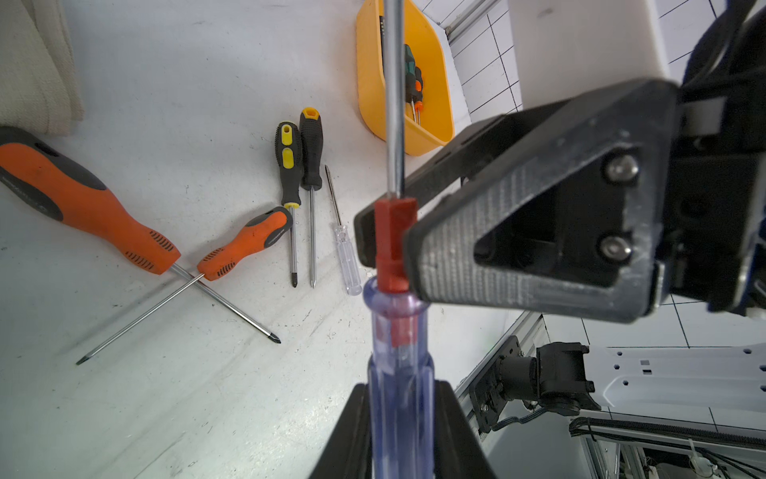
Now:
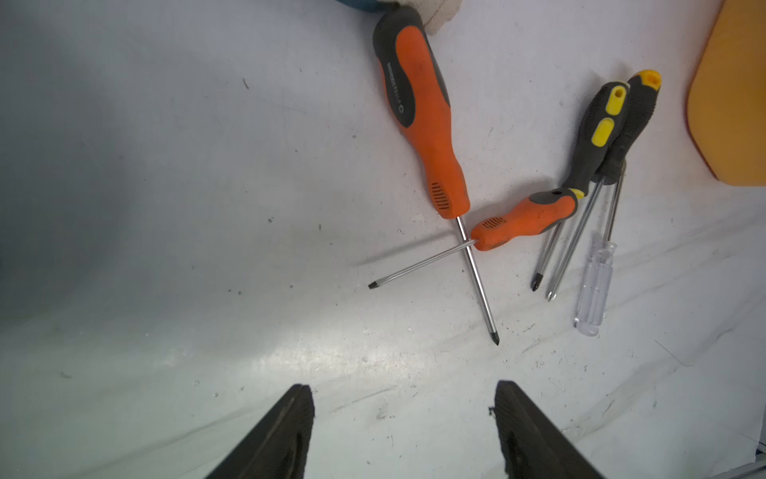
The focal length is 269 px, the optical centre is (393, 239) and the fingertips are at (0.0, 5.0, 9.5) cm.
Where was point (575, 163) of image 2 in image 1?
[283, 184]
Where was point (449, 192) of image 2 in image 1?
[144, 254]
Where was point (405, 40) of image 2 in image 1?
[7, 156]
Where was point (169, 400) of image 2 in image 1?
out of view
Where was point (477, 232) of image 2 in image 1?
[200, 268]
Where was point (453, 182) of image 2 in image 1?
[146, 244]
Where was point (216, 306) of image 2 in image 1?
out of view
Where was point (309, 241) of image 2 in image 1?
out of view
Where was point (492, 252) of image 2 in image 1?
[228, 277]
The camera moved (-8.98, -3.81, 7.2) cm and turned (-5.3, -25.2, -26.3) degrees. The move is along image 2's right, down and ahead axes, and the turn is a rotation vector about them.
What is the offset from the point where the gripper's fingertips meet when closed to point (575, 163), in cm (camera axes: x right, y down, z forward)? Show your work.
Same point in image 1: (283, 184)
Lens distortion: small
Corrected for the turn = (283, 184) rotated by (5.3, 25.2, 26.3) degrees = (442, 146)
Disparity in x = 442 − 575 = -133 px
Pixels from centre = 442 − 393 = 49 px
Depth = (focal length × move right − pixels from centre × move ahead) / disparity = (269 × (-8.98) − 49 × 7.2) / (-133) = (-2415.62 − 352.8) / (-133) = -2768.42 / (-133) = 20.8 cm
Right of the camera ≈ 14.0 cm
Down from the camera ≈ -5.5 cm
Offset = (right, down, depth) − fingertips = (14.0, -5.5, 20.8) − (0.0, 5.0, 9.5) = (14.0, -10.5, 11.3) cm
Would closing now pinch that exact spot? no
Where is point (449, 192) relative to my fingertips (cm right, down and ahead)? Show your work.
Same point in image 1: (144, 254)
Lens distortion: small
Corrected for the turn = (144, 254) rotated by (5.3, 25.2, 26.3) degrees = (322, 164)
Disparity in x = 322 − 449 = -127 px
Pixels from centre = 322 − 393 = -71 px
Depth = (focal length × move right − pixels from centre × move ahead) / disparity = (269 × (-8.98) − (-71) × 7.2) / (-127) = (-2415.62 − (-511.2)) / (-127) = -1904.42 / (-127) = 15.0 cm
Right of the camera = (x − centre x) × depth / focal length = (449 − 393) × 15.0 / 269 = 3.1 cm
Down from the camera = (y − centre y) × depth / focal length = (192 − 239) × 15.0 / 269 = -2.6 cm
Offset = (right, down, depth) − fingertips = (3.1, -2.6, 15.0) − (0.0, 5.0, 9.5) = (3.1, -7.6, 5.5) cm
Would closing now pinch that exact spot? no
